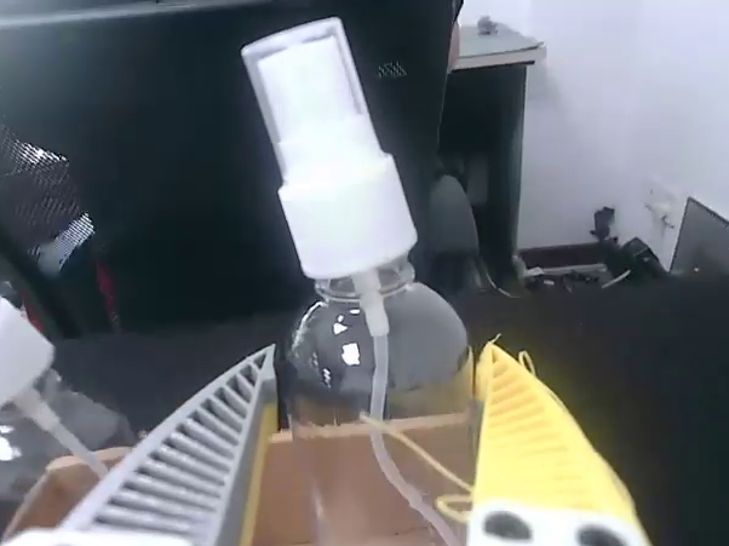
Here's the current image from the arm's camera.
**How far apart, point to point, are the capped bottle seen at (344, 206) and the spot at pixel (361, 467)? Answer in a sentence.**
Going straight from the capped bottle seen at (344, 206) to the spot at pixel (361, 467) covers 0.055 m.

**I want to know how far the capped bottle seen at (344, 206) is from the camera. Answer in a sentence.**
The capped bottle seen at (344, 206) has a depth from the camera of 0.103 m.

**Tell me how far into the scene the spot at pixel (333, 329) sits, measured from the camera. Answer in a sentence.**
Along the camera's viewing axis, the spot at pixel (333, 329) is 0.112 m out.

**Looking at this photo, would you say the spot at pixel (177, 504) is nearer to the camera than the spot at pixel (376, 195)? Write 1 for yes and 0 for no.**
1

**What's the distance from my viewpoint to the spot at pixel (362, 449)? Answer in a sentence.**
From the viewpoint of this photo, the spot at pixel (362, 449) is 0.113 m away.

